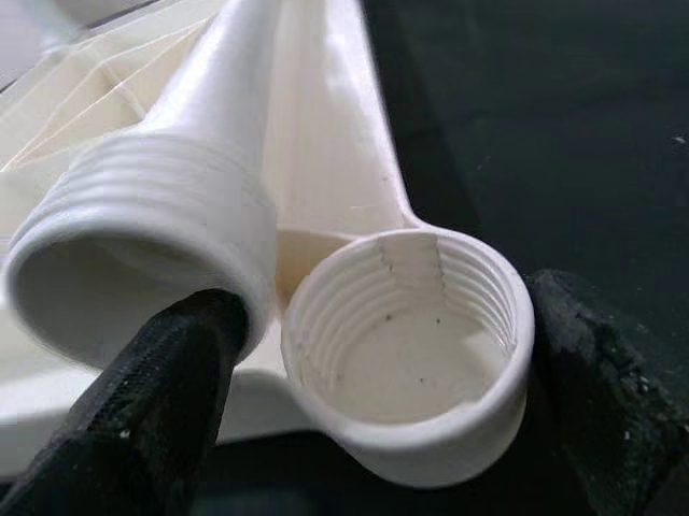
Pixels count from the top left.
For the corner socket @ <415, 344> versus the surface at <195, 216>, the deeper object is the corner socket @ <415, 344>.
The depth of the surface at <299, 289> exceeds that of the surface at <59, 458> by 4cm.
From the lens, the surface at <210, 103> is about 12cm away.
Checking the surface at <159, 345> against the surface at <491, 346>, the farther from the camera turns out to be the surface at <491, 346>.
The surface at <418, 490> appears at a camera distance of 12cm.
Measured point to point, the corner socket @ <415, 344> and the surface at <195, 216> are 7cm apart.
